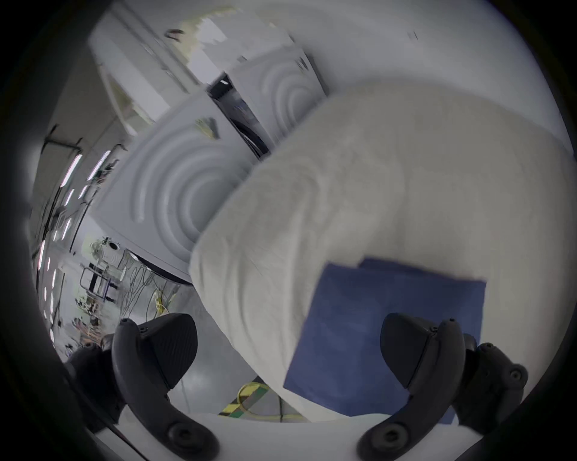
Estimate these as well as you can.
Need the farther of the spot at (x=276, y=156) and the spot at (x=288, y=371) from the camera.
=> the spot at (x=276, y=156)
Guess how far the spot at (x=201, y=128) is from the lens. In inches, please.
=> 17.7 inches
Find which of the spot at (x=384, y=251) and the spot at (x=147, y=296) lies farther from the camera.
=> the spot at (x=147, y=296)
